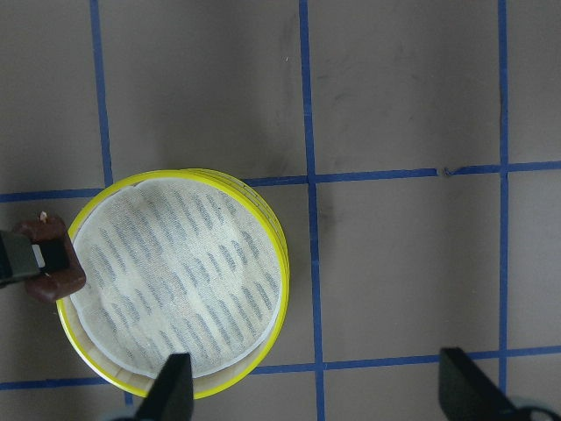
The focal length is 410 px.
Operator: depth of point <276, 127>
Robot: 0.488 metres
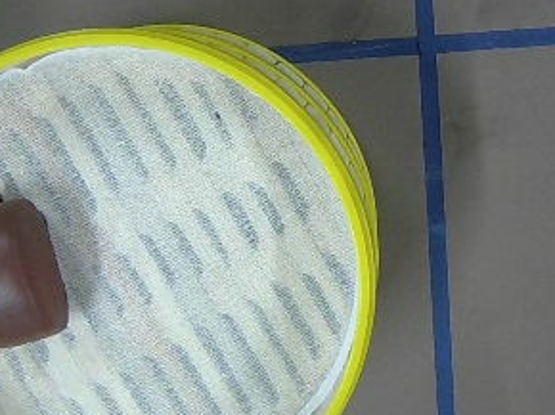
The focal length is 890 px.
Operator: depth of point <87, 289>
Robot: 0.458 metres
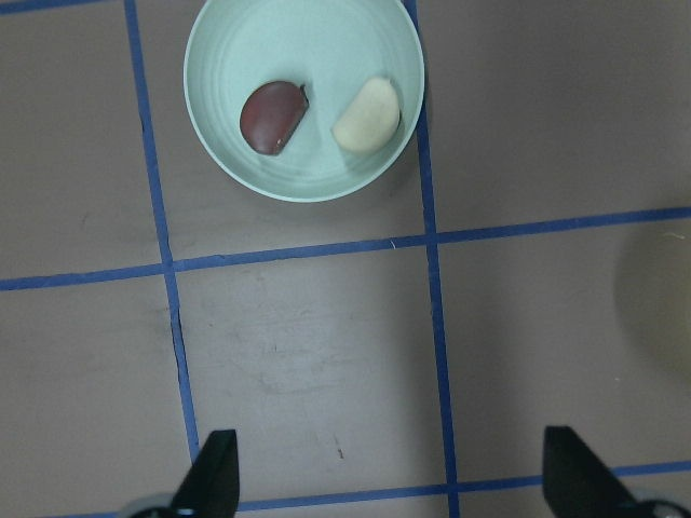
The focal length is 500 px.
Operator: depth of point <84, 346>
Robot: 0.471 metres
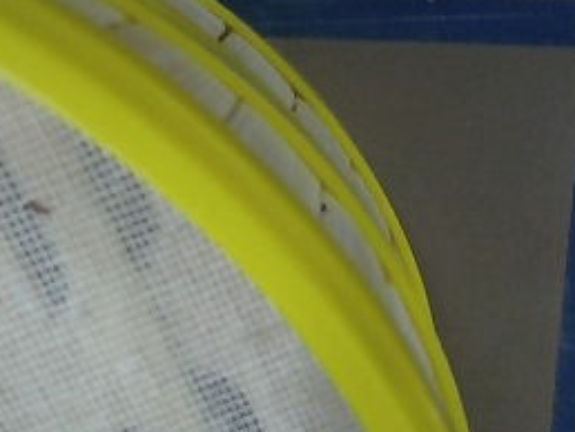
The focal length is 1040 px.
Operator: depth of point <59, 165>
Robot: 0.149 metres
